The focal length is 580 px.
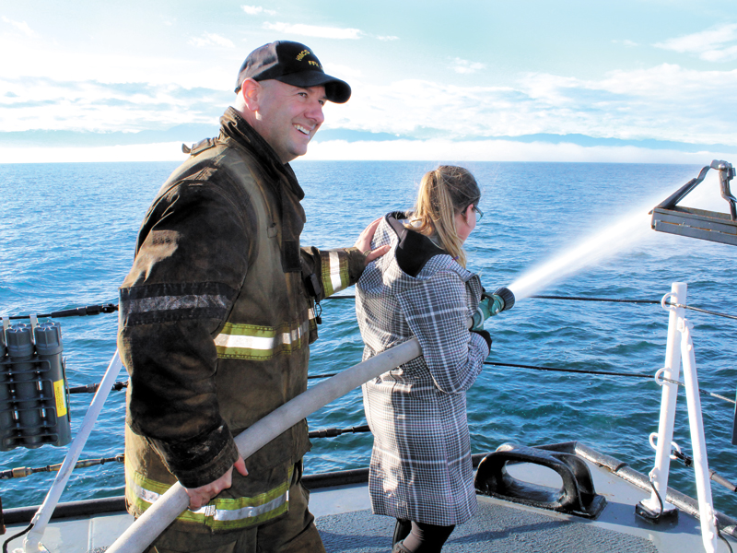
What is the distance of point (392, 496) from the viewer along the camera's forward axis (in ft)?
9.09

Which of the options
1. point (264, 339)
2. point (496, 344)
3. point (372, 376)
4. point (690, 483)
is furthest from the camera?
point (496, 344)

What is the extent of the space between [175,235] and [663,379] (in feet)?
10.3

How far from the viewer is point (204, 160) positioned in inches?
72.0

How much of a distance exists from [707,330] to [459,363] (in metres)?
17.1

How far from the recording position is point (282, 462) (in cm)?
214

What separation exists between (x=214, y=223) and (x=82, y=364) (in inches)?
585

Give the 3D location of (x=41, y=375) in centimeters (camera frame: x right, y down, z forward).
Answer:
(-185, 56, 336)

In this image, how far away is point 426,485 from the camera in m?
2.68

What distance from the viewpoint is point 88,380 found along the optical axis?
1363cm

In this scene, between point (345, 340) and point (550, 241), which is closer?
point (345, 340)

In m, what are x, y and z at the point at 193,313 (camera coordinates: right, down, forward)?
(-0.48, 0.10, 1.62)

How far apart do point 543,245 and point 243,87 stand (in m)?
31.1

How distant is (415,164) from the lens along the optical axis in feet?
11.1

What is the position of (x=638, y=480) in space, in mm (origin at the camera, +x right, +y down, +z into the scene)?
(1961, 1480, 4189)

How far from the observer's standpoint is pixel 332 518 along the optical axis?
3817 millimetres

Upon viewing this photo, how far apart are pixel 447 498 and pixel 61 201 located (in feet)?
285

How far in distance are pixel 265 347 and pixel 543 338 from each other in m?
15.1

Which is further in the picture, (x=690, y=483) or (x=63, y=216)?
(x=63, y=216)

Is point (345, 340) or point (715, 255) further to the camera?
point (715, 255)

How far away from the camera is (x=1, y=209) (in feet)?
220

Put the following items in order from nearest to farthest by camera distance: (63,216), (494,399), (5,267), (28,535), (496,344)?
(28,535), (494,399), (496,344), (5,267), (63,216)

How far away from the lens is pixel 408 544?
9.10 ft
